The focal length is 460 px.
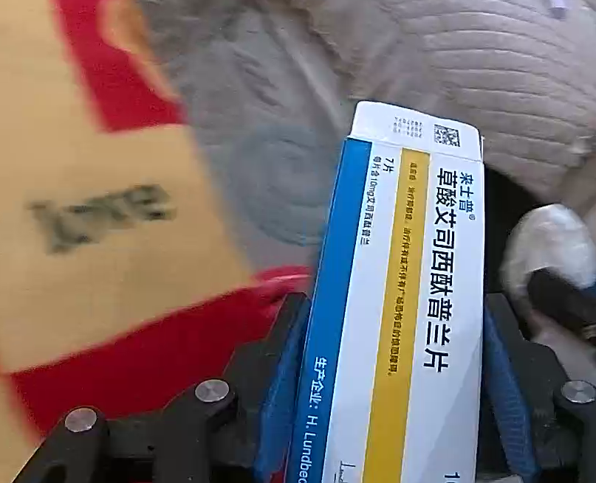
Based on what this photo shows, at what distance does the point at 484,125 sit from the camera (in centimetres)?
63.9

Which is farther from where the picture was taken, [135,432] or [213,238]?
[213,238]

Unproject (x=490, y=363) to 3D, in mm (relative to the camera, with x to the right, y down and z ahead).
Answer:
(45, 30, 100)

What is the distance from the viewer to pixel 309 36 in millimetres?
991

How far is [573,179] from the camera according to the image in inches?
22.48

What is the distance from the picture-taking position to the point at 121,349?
154mm

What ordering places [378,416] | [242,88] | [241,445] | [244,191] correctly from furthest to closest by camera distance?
[242,88]
[244,191]
[378,416]
[241,445]

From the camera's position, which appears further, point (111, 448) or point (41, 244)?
point (41, 244)

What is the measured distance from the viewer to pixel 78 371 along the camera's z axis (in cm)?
14.3

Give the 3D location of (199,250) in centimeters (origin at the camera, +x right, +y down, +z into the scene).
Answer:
(-4.1, 0.4, 18.5)

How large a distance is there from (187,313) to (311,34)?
96.7 cm

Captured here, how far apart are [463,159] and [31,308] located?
0.159 metres

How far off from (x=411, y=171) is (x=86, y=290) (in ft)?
0.408

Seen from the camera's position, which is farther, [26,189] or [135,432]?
[26,189]

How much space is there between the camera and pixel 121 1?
0.768 feet

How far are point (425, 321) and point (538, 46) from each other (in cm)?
66.1

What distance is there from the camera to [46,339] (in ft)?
0.474

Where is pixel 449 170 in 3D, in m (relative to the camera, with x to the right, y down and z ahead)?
(0.044, -0.021, 0.127)

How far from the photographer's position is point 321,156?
2.885 ft

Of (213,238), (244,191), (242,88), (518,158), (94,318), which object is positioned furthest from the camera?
(242,88)

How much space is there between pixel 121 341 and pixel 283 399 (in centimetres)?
8.7

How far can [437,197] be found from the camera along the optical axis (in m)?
0.124

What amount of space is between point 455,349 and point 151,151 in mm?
153
